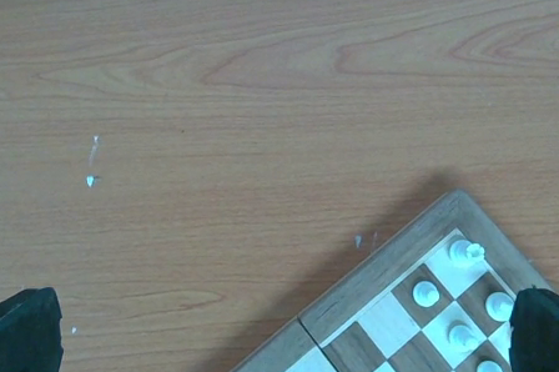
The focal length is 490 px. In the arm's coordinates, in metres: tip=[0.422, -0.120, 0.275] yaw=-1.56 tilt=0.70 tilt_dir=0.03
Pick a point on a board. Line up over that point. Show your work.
Board: pixel (366, 366)
Spot straight below the gripper: (293, 288)
Error right in the image ≈ 0.046 m
Error up in the image ≈ -0.048 m
Image right, in the arm's axes = (cos(yaw), sin(yaw)) = (cos(-1.56), sin(-1.56)) = (0.011, -1.000)
Image up, in the arm's axes = (-sin(yaw), cos(yaw)) = (1.000, 0.011)
Move = error right · image right + error up · image up = 0.046 · (0.011, -1.000) + (-0.048) · (1.000, 0.011) = (-0.047, -0.047) m
Goal = tip + move = (0.422, -0.120) + (-0.047, -0.047) = (0.375, -0.167) m
Length of the move = √((-0.047)² + (-0.047)²) = 0.066 m
Already lined up (within 0.02 m)? 0.066 ≥ 0.02, so no
